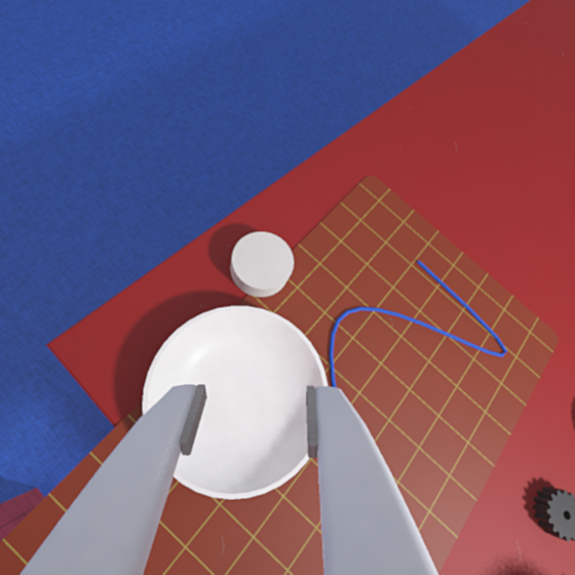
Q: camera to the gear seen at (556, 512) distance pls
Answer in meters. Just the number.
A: 0.310
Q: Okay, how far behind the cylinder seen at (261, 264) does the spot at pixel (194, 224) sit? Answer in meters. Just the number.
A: 0.773
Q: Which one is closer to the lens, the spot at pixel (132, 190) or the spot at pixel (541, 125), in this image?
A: spot at pixel (541, 125)
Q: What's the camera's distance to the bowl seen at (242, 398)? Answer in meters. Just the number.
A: 0.297
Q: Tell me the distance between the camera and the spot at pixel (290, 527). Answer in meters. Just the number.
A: 0.279
